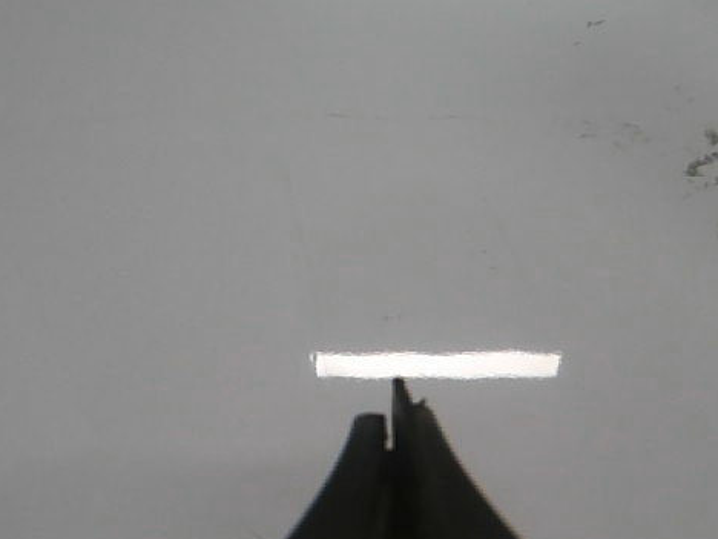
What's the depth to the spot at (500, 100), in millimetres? 364 millimetres
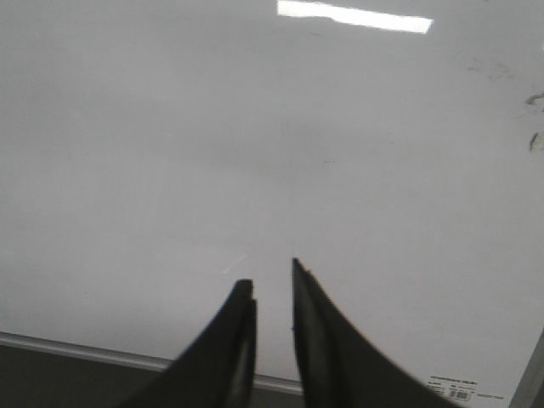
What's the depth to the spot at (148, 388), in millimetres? 67 millimetres
